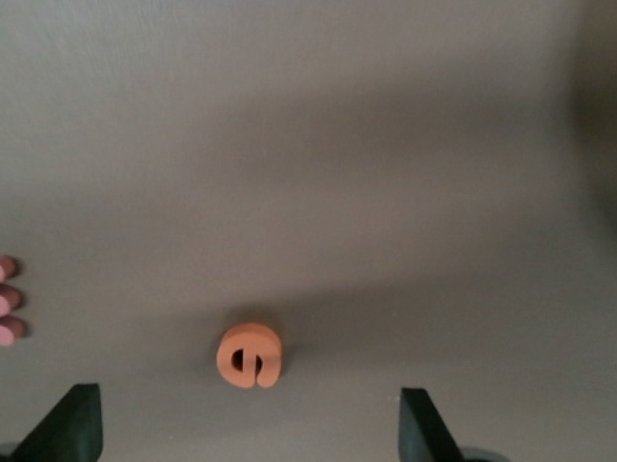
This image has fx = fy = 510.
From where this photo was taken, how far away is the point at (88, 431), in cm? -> 14.0 cm.
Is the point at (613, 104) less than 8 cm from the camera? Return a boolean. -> False
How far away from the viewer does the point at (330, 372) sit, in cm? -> 21.1 cm.
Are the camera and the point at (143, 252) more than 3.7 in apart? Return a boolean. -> True
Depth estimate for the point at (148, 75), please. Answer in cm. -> 17.2 cm.
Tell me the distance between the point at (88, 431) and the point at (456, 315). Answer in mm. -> 136 mm.
